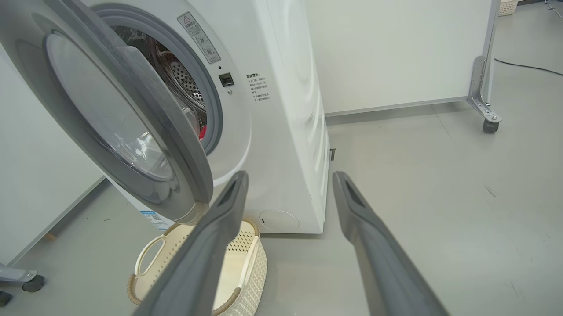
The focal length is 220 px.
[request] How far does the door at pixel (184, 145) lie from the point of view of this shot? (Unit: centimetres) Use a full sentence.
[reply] The door at pixel (184, 145) is at a depth of 26.5 centimetres.
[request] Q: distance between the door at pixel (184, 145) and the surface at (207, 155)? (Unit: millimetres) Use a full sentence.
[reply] Going straight from the door at pixel (184, 145) to the surface at (207, 155) covers 258 millimetres.
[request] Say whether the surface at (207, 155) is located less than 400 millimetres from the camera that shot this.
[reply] No
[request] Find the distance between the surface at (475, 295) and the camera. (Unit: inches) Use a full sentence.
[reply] The surface at (475, 295) is at a depth of 17.2 inches.
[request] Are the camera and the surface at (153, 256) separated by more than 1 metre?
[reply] No
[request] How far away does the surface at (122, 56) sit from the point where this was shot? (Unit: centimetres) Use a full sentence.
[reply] Seen from the camera, the surface at (122, 56) lies at a depth of 20.7 centimetres.
